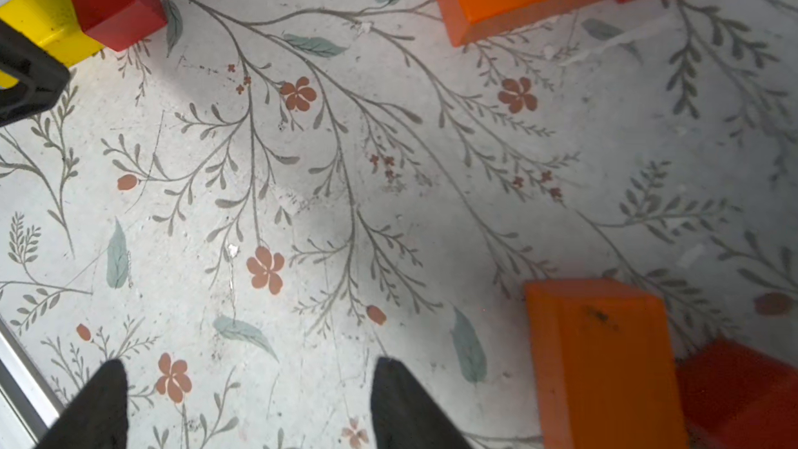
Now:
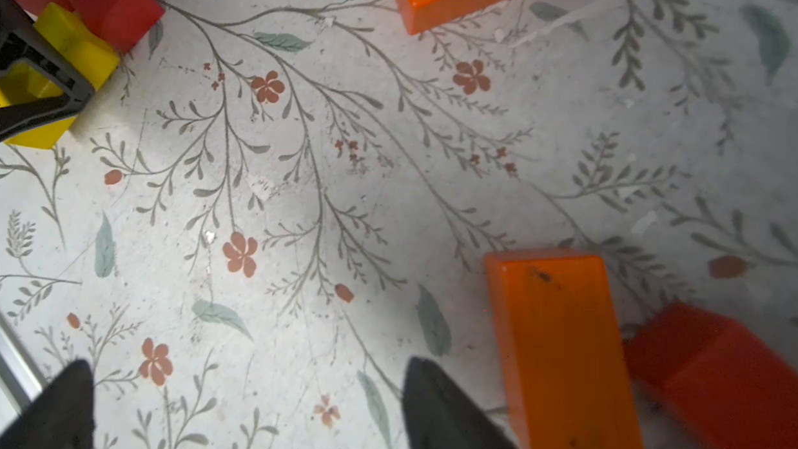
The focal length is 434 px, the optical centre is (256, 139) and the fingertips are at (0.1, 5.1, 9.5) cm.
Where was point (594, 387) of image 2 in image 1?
[648, 431]
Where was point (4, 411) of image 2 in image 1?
[8, 422]
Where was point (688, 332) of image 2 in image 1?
[740, 375]
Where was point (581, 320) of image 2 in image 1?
[638, 363]
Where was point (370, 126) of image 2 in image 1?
[408, 141]
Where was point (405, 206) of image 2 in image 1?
[442, 228]
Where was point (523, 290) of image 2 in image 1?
[577, 328]
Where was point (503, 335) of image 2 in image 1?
[547, 368]
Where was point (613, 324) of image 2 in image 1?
[670, 368]
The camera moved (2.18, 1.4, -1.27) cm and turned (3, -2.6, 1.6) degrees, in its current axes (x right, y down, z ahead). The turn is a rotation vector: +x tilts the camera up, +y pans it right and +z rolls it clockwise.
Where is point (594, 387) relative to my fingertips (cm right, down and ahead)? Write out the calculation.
Same point in image 1: (648, 431)
Lens distortion: small
Without the rotation = (648, 431) rotated by (-3, 2.6, -1.6) degrees = (711, 467)
Shift in x = 711 - 594 = 117 px
Pixels from centre = 711 - 256 = 455 px
Depth = (focal length × move right - pixels from centre × move ahead) / shift = (434 × 2.18 - 455 × (-1.27)) / 117 = (946.12 - (-577.85)) / 117 = 1523.97 / 117 = 13.0 cm
Right of the camera ≈ 10.2 cm
Down from the camera ≈ 6.9 cm
Offset = (right, down, depth) - fingertips = (10.2, 6.9, 13.0) - (0.1, 5.1, 9.5) = (10.1, 1.8, 3.5) cm
If I closed now, would that point be between the fingertips? no
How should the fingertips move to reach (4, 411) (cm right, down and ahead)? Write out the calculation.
Same point in image 1: (8, 422)
Lens distortion: small
Without the rotation = (8, 422) rotated by (-3, 2.6, -1.6) degrees = (33, 455)
Shift in y = 455 - 411 = 44 px
Pixels from centre = 455 - 139 = 316 px
Depth = (focal length × move down - pixels from centre × move ahead) / shift = (434 × 1.4 - 316 × (-1.27)) / 44 = (607.6 - (-401.32)) / 44 = 1008.92 / 44 = 22.9 cm
Right of the camera ≈ -13.2 cm
Down from the camera ≈ 13.4 cm
Offset = (right, down, depth) - fingertips = (-13.2, 13.4, 22.9) - (0.1, 5.1, 9.5) = (-13.3, 8.3, 13.4) cm
If I closed now, would that point be between the fingertips? no
